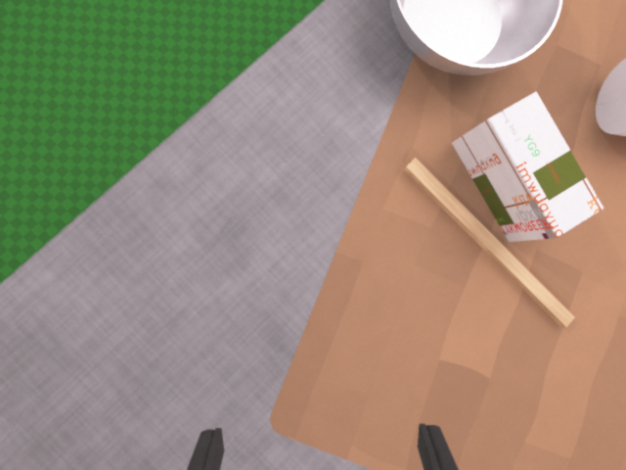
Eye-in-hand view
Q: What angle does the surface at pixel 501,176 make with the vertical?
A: 0°
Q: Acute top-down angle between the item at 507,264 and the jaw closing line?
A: 46°
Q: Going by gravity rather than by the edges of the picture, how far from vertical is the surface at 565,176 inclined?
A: 90°
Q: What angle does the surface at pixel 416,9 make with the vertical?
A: 90°
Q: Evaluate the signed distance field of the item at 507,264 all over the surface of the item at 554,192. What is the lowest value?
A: 0.008 meters
